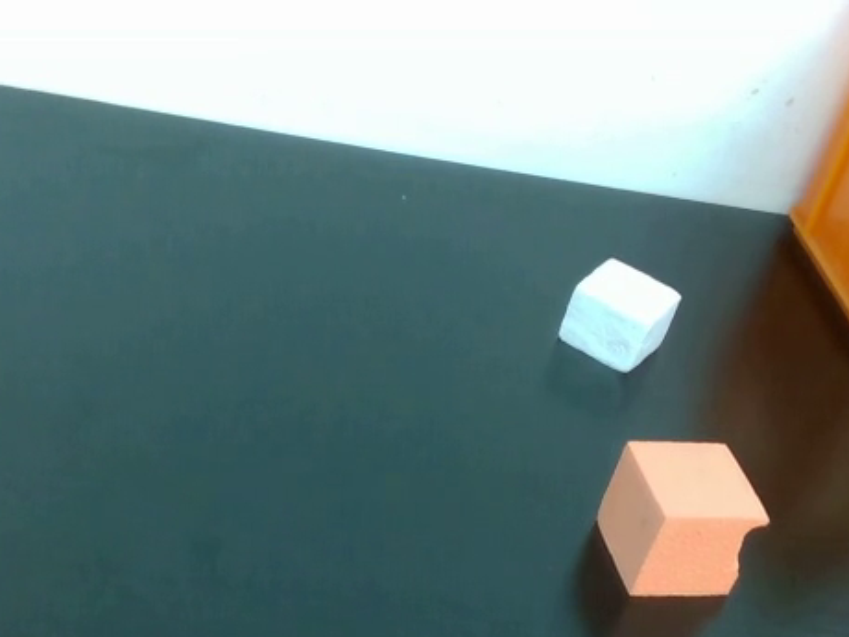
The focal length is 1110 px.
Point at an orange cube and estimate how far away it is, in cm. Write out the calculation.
Location: (681, 517)
Opposite edges: (597, 519), (768, 519)
Apparent size = 768 - 597 = 171 px
Actual size: about 5.8 cm
Depth = focal length * actual size / apparent size = 1110 * 5.8 / 171 = 37.6 cm
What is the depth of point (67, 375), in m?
0.408
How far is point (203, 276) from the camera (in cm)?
47.5
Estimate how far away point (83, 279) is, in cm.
45.7
